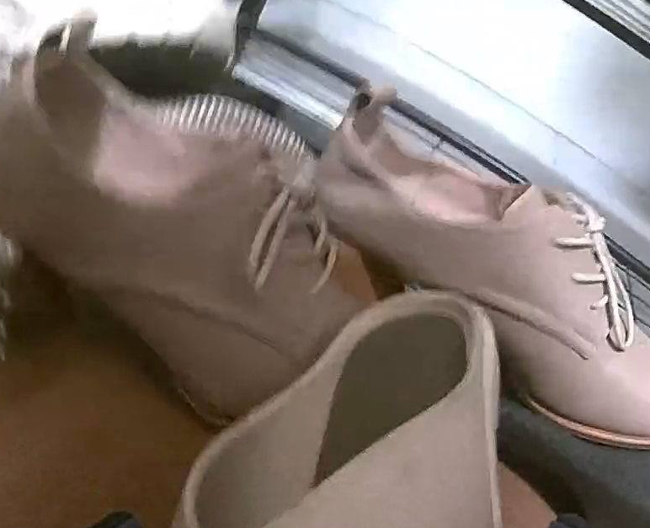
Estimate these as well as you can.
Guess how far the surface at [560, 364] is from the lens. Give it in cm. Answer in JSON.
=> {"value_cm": 28.3}
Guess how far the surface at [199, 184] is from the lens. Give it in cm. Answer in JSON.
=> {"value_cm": 22.5}
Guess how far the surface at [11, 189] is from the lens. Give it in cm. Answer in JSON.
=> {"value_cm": 20.5}
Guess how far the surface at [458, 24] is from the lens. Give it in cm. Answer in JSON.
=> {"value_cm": 162.9}
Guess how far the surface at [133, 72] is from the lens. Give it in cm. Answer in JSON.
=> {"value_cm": 28.7}
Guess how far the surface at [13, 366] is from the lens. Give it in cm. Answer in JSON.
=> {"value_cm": 23.0}
